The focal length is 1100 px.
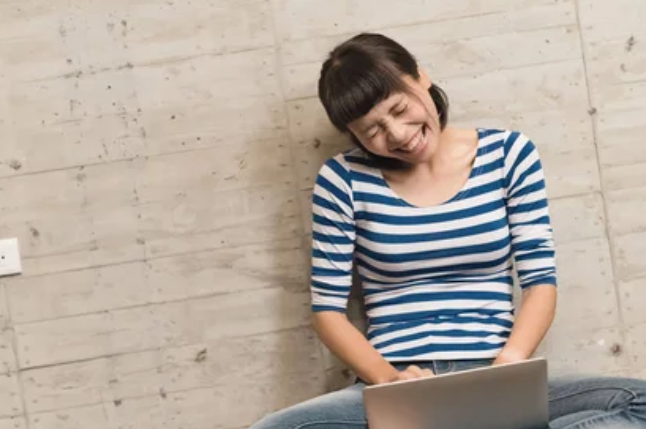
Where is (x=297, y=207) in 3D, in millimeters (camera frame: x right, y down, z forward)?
(-64, -18, 2765)

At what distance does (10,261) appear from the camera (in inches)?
109

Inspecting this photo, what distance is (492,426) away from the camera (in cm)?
208

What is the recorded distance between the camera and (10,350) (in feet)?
9.12

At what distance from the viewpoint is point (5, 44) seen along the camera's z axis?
108 inches

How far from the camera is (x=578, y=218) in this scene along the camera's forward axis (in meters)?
2.77

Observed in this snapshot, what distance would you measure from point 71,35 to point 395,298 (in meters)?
1.05

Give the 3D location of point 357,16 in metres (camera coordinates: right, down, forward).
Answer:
(0.09, -0.49, 2.73)

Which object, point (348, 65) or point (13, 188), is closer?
point (348, 65)

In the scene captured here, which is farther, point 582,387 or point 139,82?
point 139,82

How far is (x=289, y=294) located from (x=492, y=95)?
2.33 feet

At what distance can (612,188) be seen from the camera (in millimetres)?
2776

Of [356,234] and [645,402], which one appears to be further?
[356,234]

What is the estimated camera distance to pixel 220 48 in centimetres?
274

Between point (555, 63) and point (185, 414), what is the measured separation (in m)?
1.28

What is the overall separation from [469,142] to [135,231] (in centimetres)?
88

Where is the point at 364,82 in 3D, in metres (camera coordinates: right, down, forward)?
(0.08, -0.27, 2.27)

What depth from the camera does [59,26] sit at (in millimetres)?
2734

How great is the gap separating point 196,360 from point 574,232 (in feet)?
3.30

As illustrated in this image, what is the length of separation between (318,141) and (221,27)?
37 centimetres

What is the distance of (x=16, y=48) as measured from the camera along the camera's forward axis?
108 inches
